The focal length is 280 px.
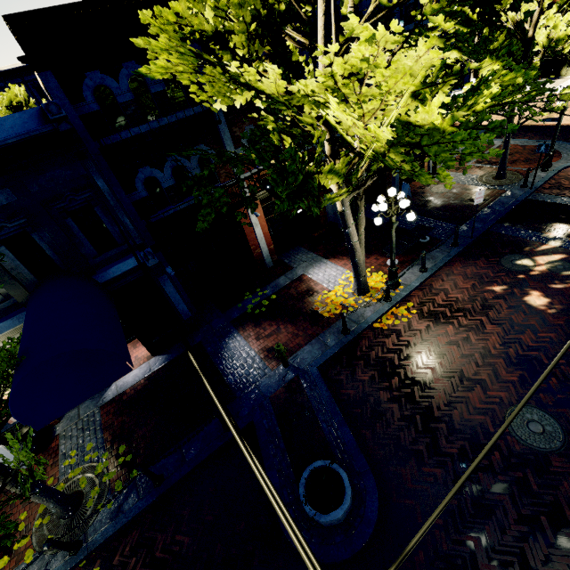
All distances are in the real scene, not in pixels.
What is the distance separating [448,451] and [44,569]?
9257mm

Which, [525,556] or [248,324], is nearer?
[525,556]

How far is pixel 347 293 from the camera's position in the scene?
1064 centimetres

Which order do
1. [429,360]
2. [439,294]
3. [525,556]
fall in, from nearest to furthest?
[525,556]
[429,360]
[439,294]

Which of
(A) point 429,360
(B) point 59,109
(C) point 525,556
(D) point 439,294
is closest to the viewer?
(C) point 525,556

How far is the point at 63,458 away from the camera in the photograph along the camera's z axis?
27.1 feet

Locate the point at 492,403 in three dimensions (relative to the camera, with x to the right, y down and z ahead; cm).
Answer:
(494, 280, 677)

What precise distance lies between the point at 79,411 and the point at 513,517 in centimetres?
1178

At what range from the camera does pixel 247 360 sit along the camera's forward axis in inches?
369

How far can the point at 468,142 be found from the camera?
15.4 ft

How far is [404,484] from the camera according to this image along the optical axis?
5.98 meters

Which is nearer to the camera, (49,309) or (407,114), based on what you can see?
(407,114)

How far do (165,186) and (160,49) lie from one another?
222 inches

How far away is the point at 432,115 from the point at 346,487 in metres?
6.98

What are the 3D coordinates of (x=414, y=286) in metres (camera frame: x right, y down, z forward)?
(4.59, 0.05, 10.09)

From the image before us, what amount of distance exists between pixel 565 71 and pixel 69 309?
3949cm

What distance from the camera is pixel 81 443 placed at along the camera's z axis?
335 inches

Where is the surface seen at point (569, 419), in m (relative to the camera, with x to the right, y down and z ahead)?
(6.15, 2.90, 6.16)

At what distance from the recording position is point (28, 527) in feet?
23.1

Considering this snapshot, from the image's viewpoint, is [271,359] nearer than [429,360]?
No

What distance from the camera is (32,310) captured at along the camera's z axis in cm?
670

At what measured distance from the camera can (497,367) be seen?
738 centimetres

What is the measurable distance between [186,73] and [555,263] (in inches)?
474
